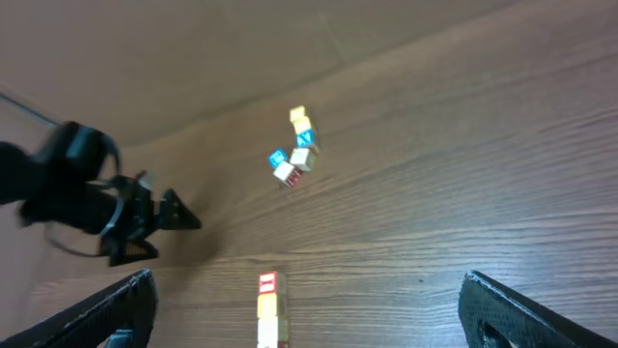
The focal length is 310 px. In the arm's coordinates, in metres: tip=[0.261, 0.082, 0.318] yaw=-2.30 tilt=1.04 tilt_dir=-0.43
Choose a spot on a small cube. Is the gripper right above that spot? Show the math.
Small cube: pixel (303, 158)
Where the gripper would land: (440, 340)
Error right in the image: about -0.162 m
Error up in the image: about 0.279 m
Image right, in the arm's axes = (cos(yaw), sin(yaw)) = (cos(-2.30), sin(-2.30)) = (-0.666, -0.746)
Image up, in the arm's axes = (-sin(yaw), cos(yaw)) = (0.746, -0.666)
Move = error right * image right + error up * image up = -0.162 * (-0.666, -0.746) + 0.279 * (0.746, -0.666) = (0.316, -0.065) m
New position = tip + move = (0.261, 0.082) + (0.316, -0.065) = (0.577, 0.017) m
Length of the move = sqrt(0.316^2 + (-0.065)^2) = 0.323 m
Lined up (within 0.02 m)? 0.323 >= 0.02, so no
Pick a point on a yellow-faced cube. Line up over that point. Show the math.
Yellow-faced cube: pixel (271, 301)
Where the gripper would land: (440, 340)
Error right in the image: about -0.209 m
Error up in the image: about 0.053 m
Image right, in the arm's axes = (cos(yaw), sin(yaw)) = (cos(-2.30), sin(-2.30)) = (-0.666, -0.746)
Image up, in the arm's axes = (-sin(yaw), cos(yaw)) = (0.746, -0.666)
Move = error right * image right + error up * image up = -0.209 * (-0.666, -0.746) + 0.053 * (0.746, -0.666) = (0.179, 0.121) m
New position = tip + move = (0.261, 0.082) + (0.179, 0.121) = (0.440, 0.203) m
Length of the move = sqrt(0.179^2 + 0.121^2) = 0.216 m
Lined up already (within 0.02 m)? 0.216 >= 0.02, so no
